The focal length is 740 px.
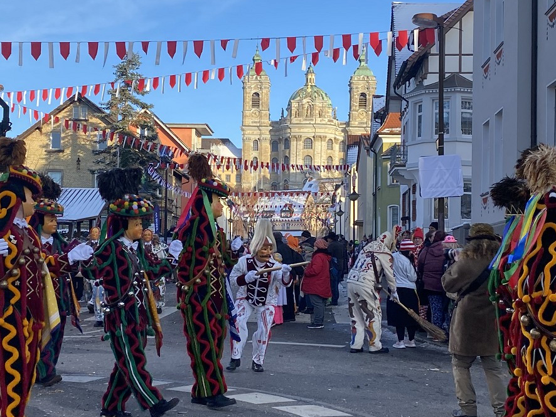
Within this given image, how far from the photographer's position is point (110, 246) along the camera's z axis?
19.4 feet

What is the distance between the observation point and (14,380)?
17.4 feet

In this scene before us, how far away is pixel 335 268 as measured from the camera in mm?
18878

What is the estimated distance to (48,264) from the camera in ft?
19.5

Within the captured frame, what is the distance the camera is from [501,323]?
5.35 metres

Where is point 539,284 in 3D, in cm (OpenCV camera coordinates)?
(152, 44, 433)

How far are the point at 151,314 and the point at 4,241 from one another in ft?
4.50

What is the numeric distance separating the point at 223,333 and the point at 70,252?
1645 millimetres

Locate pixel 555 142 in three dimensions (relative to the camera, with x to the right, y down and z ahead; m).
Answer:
(5.13, -1.23, 13.76)

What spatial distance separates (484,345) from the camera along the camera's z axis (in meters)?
6.22

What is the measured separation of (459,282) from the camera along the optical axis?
6.36 meters

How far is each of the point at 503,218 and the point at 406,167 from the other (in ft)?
45.9

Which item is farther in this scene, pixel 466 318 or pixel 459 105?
pixel 459 105

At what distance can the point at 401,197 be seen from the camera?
127 ft

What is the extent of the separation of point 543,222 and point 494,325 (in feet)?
7.27

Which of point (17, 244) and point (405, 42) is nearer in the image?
point (17, 244)

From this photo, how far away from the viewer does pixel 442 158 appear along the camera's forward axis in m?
15.8

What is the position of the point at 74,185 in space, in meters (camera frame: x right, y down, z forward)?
(-14.22, -1.58, 51.44)

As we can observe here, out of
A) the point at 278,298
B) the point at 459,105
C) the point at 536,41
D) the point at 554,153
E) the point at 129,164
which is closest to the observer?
the point at 554,153

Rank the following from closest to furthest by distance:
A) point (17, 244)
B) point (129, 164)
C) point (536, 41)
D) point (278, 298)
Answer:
point (17, 244) < point (278, 298) < point (536, 41) < point (129, 164)

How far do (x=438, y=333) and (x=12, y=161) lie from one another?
7096 millimetres

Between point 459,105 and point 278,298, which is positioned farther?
point 459,105

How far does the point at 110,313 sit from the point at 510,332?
119 inches
